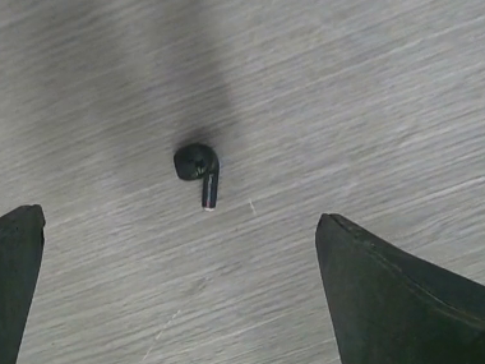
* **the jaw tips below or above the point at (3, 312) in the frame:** above
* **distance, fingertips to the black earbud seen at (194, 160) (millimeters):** 57
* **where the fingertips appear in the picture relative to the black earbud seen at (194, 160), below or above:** below
